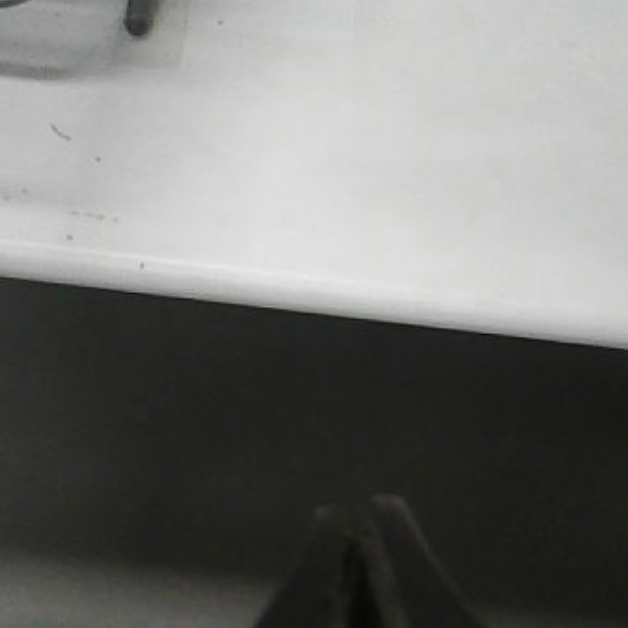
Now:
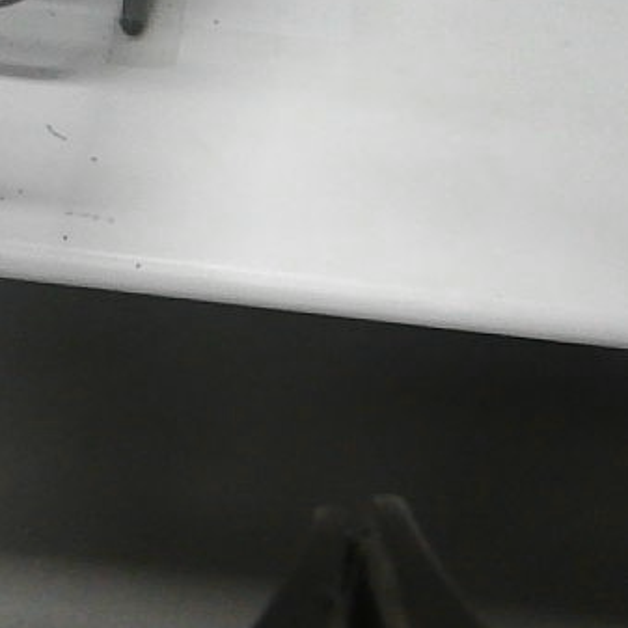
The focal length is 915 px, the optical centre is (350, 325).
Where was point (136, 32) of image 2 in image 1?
[141, 33]
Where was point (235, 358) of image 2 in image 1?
[237, 359]
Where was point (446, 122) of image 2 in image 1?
[449, 122]
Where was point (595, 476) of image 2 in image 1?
[596, 477]
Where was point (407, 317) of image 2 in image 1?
[409, 317]
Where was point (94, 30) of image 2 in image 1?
[98, 31]
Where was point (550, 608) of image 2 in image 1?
[552, 610]
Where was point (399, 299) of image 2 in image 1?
[402, 299]
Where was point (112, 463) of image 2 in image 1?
[114, 463]
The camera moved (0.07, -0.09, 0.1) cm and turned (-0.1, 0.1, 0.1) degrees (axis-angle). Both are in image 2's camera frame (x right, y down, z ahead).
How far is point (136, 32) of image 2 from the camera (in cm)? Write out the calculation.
In image 1: (141, 33)
Lens distortion: small
With the camera's turn undone = (141, 33) rotated by (0.1, -0.1, -0.1) degrees = (139, 31)
Disparity in x = 139 − 136 = 3 px, too small to triangulate
Depth by eye ≈ 41.1 cm
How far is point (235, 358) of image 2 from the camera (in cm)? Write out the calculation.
In image 1: (237, 359)
Lens distortion: small
With the camera's turn undone = (237, 359) rotated by (0.1, -0.1, -0.1) degrees = (235, 358)
Disparity in x = 235 − 235 = 0 px, too small to triangulate
Depth by eye ≈ 113.0 cm
